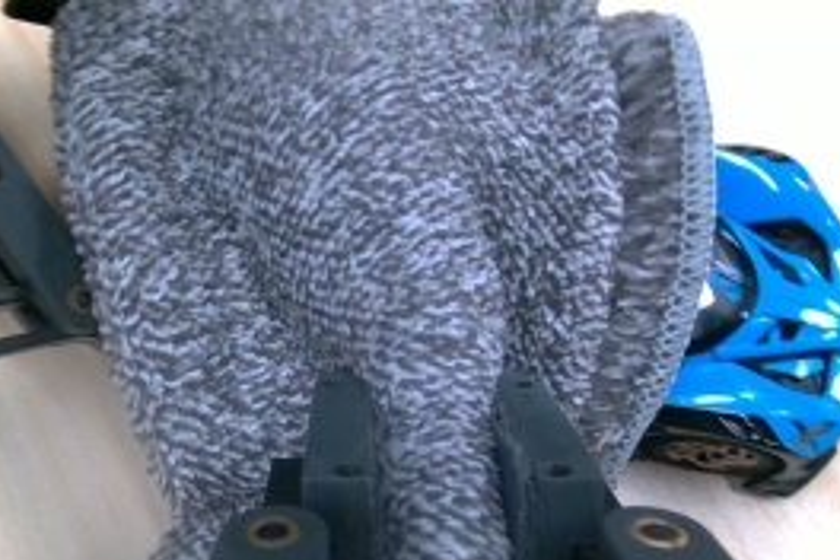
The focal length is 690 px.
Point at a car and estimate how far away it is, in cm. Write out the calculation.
Pixel: (787, 361)
Edges: (741, 489), (820, 194)
Size in pixels = √((820 − 741)² + (489 − 194)²) = 305 px
Physical size ≈ 6.1 cm
Distance from the camera = focal length × physical size ÷ size in pixels = 690 × 6.1 ÷ 305 = 13.8 cm
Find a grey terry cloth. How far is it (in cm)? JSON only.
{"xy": [389, 182], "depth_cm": 9.5}
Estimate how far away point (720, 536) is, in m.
0.139
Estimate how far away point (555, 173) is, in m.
0.098
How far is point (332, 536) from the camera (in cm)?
7.3
